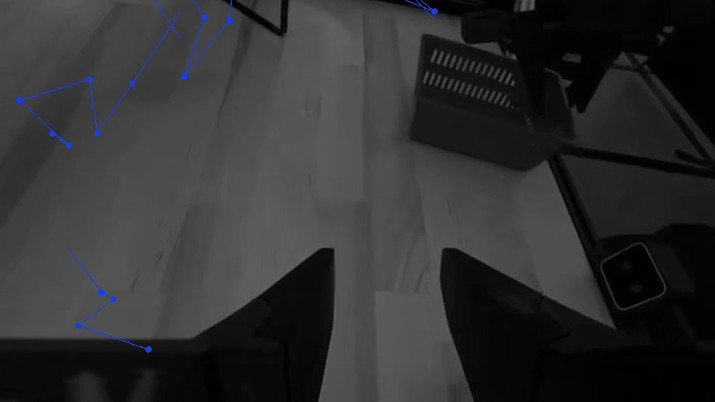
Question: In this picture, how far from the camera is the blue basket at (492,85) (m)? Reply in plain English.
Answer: About 0.42 metres from the camera.

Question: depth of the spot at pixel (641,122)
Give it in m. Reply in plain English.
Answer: Somewhere near 2.09 metres.

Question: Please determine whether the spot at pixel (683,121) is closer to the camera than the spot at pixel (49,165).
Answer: nope

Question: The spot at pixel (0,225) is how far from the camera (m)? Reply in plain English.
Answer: Close to 0.25 metres.

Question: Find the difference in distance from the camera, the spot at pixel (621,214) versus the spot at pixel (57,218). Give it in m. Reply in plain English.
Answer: Close to 1.35 metres.

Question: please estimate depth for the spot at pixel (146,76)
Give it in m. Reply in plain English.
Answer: 0.36 metres or so.

